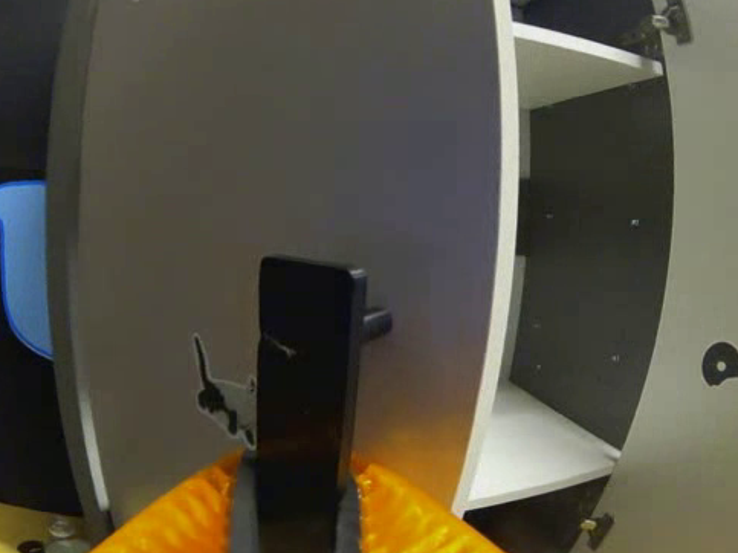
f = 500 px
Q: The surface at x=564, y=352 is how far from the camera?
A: roughly 59.0 cm
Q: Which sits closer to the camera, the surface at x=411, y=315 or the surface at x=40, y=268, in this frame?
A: the surface at x=411, y=315
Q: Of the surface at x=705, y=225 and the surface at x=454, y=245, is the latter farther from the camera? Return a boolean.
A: false
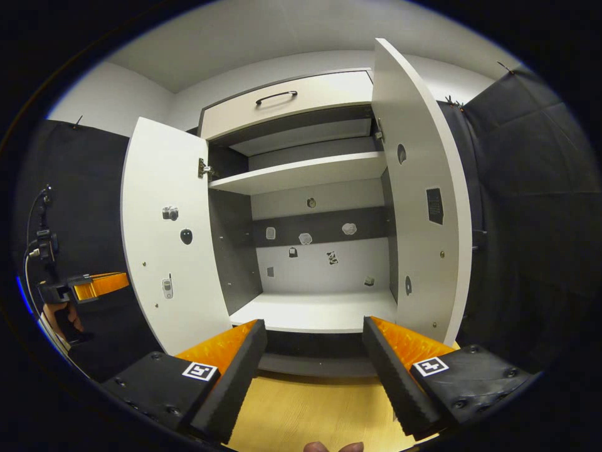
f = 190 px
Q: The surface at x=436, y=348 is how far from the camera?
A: roughly 6.1 cm
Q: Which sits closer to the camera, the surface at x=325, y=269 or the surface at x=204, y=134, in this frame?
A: the surface at x=204, y=134
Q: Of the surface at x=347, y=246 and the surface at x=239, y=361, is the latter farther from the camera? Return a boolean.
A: false
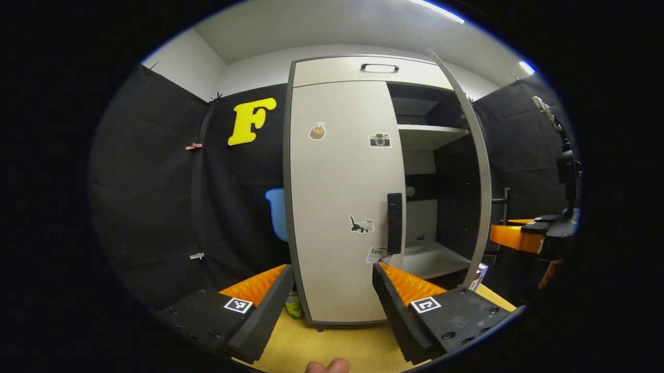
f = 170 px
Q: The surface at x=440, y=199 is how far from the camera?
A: roughly 60.0 cm
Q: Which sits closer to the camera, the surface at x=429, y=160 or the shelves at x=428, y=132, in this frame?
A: the shelves at x=428, y=132
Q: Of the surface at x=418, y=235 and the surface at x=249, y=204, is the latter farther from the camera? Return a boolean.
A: true
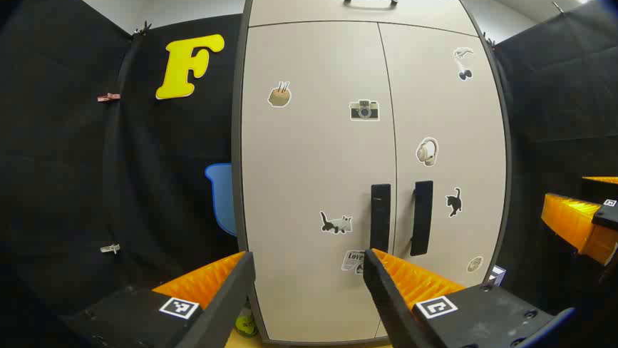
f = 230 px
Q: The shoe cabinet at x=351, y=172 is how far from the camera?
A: roughly 36.3 cm
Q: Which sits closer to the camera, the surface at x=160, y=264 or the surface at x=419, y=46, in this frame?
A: the surface at x=419, y=46
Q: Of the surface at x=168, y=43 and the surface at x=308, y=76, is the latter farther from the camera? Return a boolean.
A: false
